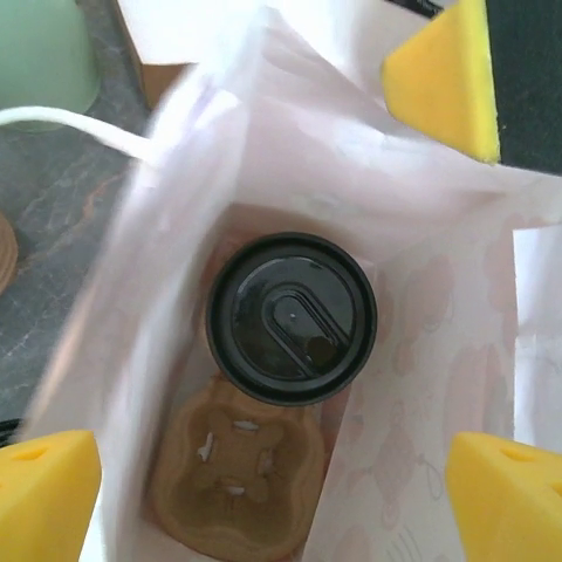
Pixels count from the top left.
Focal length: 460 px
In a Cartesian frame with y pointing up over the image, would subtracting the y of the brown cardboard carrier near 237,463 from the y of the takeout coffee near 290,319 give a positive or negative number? Positive.
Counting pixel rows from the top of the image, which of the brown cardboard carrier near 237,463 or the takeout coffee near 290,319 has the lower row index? The takeout coffee.
